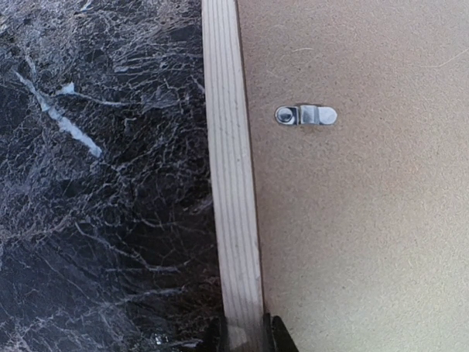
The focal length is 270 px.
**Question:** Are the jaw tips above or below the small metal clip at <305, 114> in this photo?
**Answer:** below

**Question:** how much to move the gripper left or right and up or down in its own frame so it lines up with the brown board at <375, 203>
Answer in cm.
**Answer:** 5.5 to the right and 3.9 up

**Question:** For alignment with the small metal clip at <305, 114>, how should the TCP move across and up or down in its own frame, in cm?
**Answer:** 2.3 to the right and 7.2 up

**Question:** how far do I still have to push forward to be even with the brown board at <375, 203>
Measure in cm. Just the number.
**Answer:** 2.9

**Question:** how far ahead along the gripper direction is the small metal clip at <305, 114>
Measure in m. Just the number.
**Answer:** 0.043

